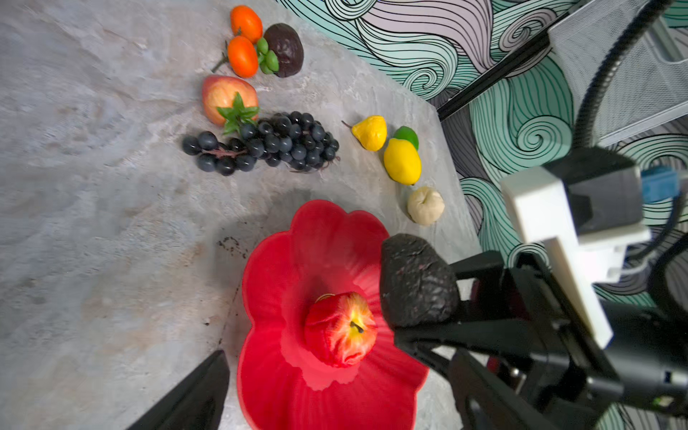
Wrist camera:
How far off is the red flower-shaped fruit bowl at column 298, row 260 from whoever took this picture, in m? Approximately 0.282 m
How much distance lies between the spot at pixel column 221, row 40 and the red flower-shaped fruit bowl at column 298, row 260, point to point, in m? Approximately 0.300 m
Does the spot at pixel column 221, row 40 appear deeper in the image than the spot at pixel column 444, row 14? No
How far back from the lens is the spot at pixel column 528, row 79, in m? Approximately 0.650 m
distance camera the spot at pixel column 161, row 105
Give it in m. Approximately 0.254 m
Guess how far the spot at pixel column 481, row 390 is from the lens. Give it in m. Approximately 0.074 m
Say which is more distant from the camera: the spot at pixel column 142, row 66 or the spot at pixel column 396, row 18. The spot at pixel column 396, row 18
